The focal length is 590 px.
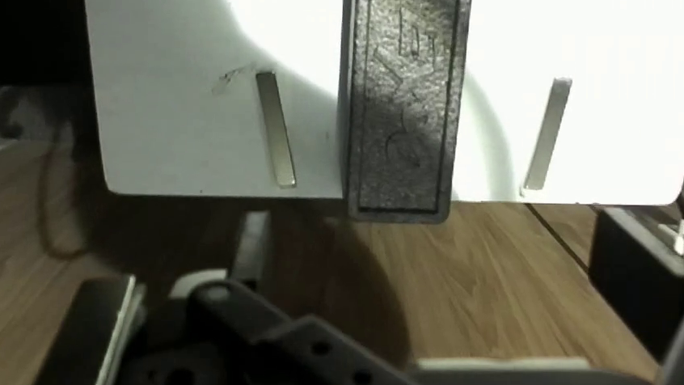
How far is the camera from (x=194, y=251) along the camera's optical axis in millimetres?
699

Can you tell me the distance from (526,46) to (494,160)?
0.058 meters

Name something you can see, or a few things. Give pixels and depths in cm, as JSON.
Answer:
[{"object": "duster", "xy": [408, 81], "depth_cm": 27.2}, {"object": "white panel", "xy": [176, 122], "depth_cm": 30.4}]

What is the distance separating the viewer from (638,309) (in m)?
0.138

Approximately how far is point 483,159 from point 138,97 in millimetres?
179

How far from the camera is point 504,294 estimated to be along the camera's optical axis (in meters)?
0.619

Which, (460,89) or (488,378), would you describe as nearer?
(488,378)

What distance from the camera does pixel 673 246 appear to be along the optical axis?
0.658 meters

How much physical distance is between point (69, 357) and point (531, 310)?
560mm

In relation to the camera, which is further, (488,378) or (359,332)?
(359,332)

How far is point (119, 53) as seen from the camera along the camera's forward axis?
0.967ft

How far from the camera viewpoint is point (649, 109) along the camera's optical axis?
29.1 cm

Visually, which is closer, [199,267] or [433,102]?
[433,102]

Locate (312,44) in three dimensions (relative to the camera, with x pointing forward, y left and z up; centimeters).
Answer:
(28.9, 1.5, 7.3)

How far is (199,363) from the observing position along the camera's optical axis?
0.377ft

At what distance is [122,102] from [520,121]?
0.202 metres

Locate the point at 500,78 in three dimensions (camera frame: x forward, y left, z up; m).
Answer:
(0.288, -0.077, 0.055)

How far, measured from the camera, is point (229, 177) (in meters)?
0.311
